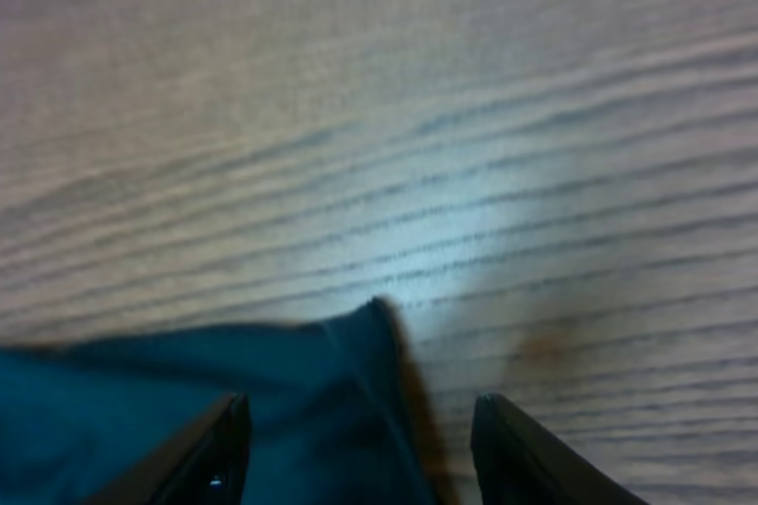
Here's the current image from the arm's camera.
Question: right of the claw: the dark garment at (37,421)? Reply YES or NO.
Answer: NO

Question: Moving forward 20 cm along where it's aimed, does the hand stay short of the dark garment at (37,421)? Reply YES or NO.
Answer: NO

